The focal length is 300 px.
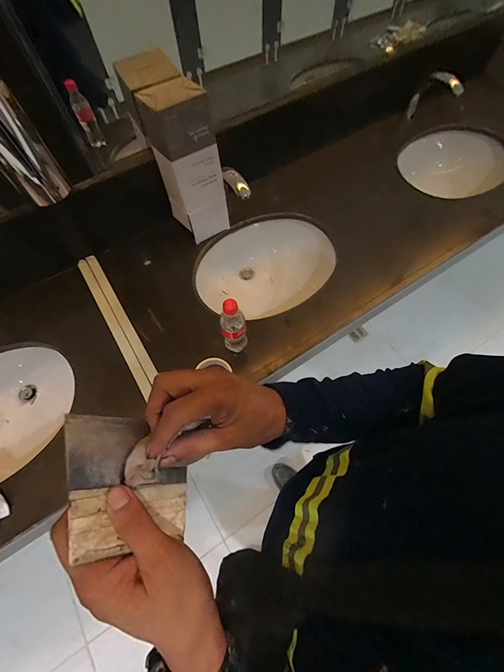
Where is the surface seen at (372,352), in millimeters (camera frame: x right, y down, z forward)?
(683, 95, 1667)

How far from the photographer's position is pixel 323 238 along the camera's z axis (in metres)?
0.944

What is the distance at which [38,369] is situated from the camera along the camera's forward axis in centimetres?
92.7

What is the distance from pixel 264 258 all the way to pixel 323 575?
2.966 feet

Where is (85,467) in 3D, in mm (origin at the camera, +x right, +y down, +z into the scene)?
(-124, 99, 221)

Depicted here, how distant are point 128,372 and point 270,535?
0.506 meters

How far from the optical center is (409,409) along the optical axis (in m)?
0.357

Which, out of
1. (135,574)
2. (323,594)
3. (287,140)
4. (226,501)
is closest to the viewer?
(135,574)

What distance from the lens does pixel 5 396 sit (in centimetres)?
87.4

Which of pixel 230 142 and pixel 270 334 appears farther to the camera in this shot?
pixel 230 142

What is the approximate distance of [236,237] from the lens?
101.4 centimetres

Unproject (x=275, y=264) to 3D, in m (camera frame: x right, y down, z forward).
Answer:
(0.084, -0.253, 1.049)

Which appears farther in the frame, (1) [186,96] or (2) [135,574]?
(1) [186,96]

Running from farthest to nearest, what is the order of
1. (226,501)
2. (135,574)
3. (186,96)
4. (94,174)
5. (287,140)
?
1. (226,501)
2. (287,140)
3. (94,174)
4. (186,96)
5. (135,574)

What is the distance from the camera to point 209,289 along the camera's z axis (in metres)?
1.024

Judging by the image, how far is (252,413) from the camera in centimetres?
26.1

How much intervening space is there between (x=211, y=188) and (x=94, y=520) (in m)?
0.773

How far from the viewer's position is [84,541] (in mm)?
198

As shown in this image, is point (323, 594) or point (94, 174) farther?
point (94, 174)

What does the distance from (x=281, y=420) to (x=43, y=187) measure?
26.51 inches

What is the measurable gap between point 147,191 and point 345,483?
877mm

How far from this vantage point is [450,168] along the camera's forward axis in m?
1.228

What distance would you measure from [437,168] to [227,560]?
5.078 ft
